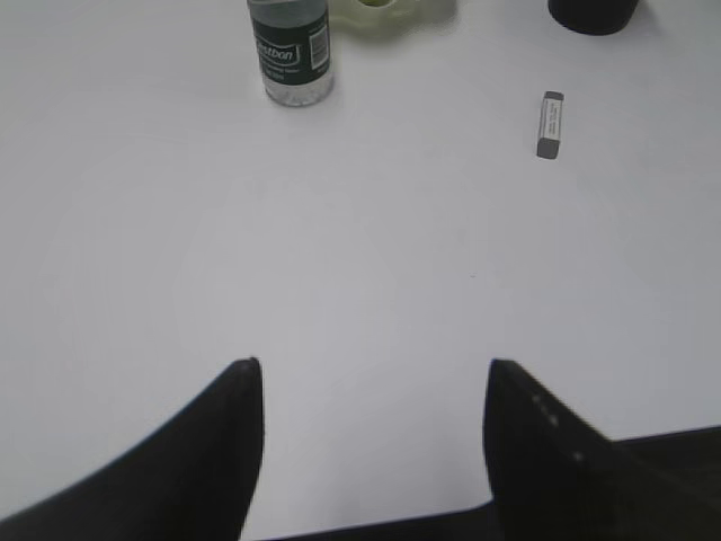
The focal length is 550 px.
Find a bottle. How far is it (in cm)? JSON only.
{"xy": [288, 27], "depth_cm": 39.8}
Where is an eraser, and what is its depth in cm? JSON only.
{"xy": [549, 134], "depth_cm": 43.6}
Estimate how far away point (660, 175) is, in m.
0.428
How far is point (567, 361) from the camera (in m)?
0.349
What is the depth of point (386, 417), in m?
0.329
